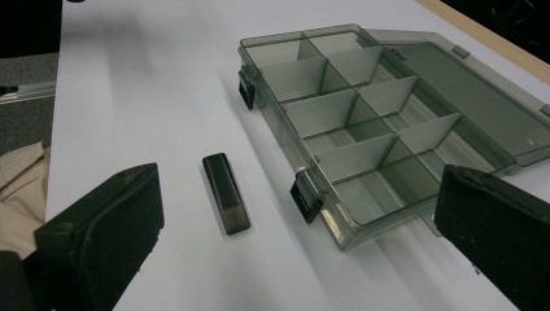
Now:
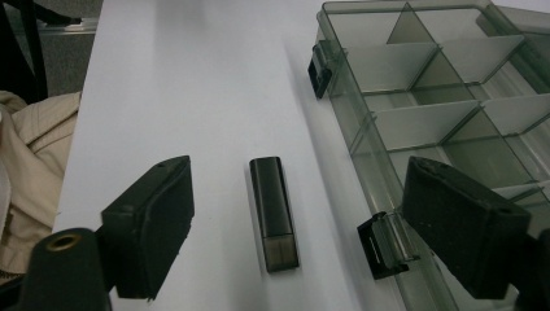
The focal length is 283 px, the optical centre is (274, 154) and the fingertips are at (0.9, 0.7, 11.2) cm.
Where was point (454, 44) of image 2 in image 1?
[337, 56]
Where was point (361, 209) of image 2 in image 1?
[292, 180]
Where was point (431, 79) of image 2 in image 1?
[330, 84]
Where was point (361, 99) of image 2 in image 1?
[276, 102]
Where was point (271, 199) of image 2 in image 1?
[222, 182]
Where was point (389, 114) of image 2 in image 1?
[295, 106]
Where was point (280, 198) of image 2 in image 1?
[229, 181]
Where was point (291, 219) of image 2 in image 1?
[239, 194]
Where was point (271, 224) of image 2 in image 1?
[225, 199]
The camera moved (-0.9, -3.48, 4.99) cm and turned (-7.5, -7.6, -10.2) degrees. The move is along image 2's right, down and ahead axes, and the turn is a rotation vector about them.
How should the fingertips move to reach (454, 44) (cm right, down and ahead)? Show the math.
In image 1: (337, 56)
Lens distortion: small
With the camera's turn undone = (337, 56) rotated by (7.5, 7.6, 10.2) degrees = (404, 25)
Disparity in x = 404 − 454 = -50 px
Pixels from centre = 404 − 274 = 130 px
Depth = (focal length × move right − pixels from centre × move ahead) ÷ disparity = (283 × (-0.9) − 130 × 4.99) ÷ (-50) = (-254.7 − 648.7) ÷ (-50) = -903.4 ÷ (-50) = 18.1 cm
Right of the camera ≈ 11.7 cm
Down from the camera ≈ -7.1 cm
Offset = (right, down, depth) − fingertips = (11.7, -7.1, 18.1) − (0.9, 0.7, 11.2) = (10.8, -7.8, 6.9) cm
Would closing now pinch that exact spot? no
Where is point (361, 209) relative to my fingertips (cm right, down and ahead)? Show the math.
In image 1: (292, 180)
Lens distortion: small
With the camera's turn undone = (292, 180) rotated by (7.5, 7.6, 10.2) degrees = (328, 149)
Disparity in y = 149 − 209 = -60 px
Pixels from centre = 149 − 154 = -5 px
Depth = (focal length × move down − pixels from centre × move ahead) ÷ disparity = (283 × (-3.48) − (-5) × 4.99) ÷ (-60) = (-984.84 − (-24.95)) ÷ (-60) = -959.89 ÷ (-60) = 16.0 cm
Right of the camera = (x − centre x) × depth ÷ focal length = (361 − 274) × 16.0 ÷ 283 = 4.9 cm
Down from the camera = (y − centre y) × depth ÷ focal length = (209 − 154) × 16.0 ÷ 283 = 3.1 cm
Offset = (right, down, depth) − fingertips = (4.9, 3.1, 16.0) − (0.9, 0.7, 11.2) = (4.0, 2.4, 4.8) cm
Would closing now pinch that exact spot? no
